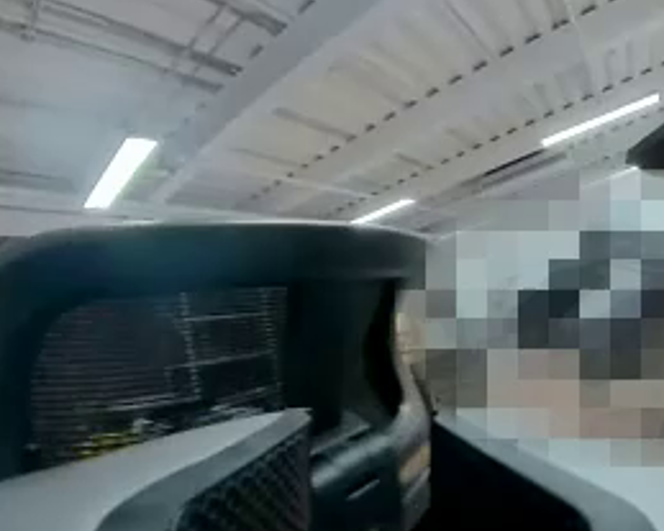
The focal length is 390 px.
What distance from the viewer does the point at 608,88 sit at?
3381mm

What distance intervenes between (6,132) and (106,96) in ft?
3.272

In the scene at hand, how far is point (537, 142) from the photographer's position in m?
4.022

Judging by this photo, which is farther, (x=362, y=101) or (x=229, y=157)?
(x=229, y=157)

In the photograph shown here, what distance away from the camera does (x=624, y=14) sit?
2.057 meters

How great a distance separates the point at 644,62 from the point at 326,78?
3.305m

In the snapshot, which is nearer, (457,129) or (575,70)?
(575,70)

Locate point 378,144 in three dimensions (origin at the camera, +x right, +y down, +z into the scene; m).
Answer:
(0.458, -1.215, 3.732)

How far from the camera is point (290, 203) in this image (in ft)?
15.649

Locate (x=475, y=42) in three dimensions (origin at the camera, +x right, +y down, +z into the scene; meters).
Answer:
(1.095, -1.718, 2.561)

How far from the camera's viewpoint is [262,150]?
3791 mm

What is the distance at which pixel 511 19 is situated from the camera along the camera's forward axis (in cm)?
231.9

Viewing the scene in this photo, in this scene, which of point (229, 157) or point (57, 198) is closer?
point (57, 198)

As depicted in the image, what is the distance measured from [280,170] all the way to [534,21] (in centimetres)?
300.4

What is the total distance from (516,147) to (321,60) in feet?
10.016

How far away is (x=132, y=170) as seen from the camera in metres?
2.465

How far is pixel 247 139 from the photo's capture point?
11.560 ft

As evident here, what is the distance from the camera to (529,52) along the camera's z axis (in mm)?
2608

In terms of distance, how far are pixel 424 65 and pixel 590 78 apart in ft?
6.373

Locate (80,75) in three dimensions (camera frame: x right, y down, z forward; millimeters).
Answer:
(-1725, -1247, 2201)

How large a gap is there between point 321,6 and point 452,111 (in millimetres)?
1660
